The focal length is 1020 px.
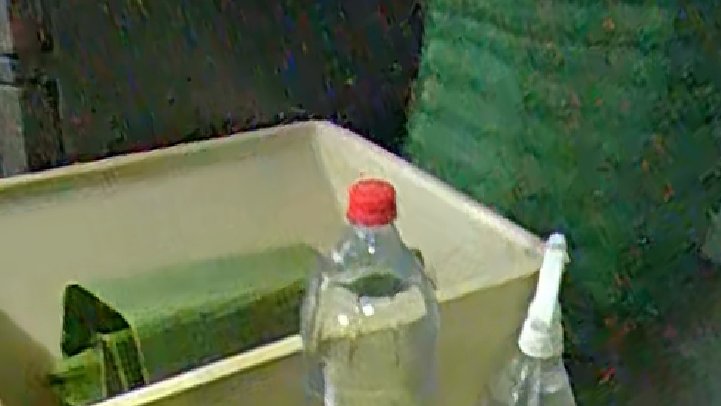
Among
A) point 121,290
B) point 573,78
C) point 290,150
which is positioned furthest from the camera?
point 290,150

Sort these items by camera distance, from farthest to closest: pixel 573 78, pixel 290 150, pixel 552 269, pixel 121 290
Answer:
pixel 290 150 → pixel 573 78 → pixel 121 290 → pixel 552 269

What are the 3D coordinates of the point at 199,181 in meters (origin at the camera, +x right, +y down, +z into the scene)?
(-0.158, -0.021, 1.002)

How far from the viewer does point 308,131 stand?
1066mm

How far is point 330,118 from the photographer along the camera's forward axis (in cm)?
107.3

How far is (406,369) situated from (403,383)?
0.011 m

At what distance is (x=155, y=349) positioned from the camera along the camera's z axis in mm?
798

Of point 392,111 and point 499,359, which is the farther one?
point 392,111

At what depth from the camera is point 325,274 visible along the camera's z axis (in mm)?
660

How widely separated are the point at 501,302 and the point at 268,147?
14.39 inches

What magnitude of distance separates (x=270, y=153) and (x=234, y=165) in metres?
0.058

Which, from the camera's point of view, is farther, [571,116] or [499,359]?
[571,116]

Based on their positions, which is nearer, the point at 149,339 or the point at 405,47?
the point at 149,339

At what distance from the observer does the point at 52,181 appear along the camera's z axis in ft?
3.165

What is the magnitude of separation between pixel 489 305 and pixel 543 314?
6.1cm

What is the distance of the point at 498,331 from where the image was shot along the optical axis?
0.808 meters

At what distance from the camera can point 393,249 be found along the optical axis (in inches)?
25.74

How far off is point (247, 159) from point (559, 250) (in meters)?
0.362

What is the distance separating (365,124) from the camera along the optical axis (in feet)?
3.520

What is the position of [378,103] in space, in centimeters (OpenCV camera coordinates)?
(1.9, -10.3, 107.5)

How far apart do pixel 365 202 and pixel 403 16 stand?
1.014 feet

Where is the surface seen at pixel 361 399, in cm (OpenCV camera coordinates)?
(0.1, 15.0, 77.8)

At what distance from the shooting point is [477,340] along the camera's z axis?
0.808 m
